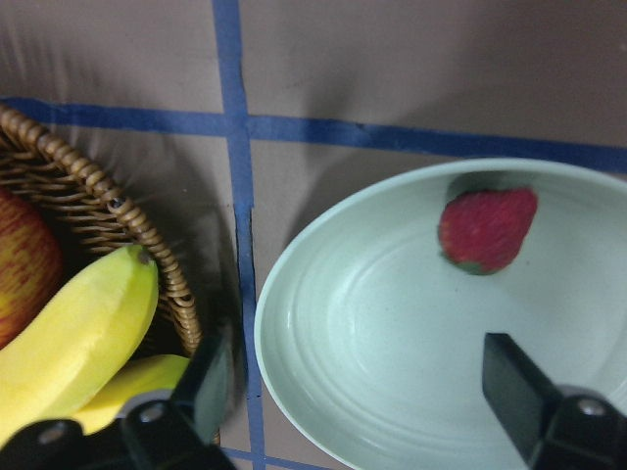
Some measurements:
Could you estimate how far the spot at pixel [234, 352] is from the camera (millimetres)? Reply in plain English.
Its depth is about 259 mm.
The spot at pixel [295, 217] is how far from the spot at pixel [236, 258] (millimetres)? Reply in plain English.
Best guess: 39 mm.
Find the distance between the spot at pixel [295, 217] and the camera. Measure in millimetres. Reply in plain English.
The depth is 202 mm.
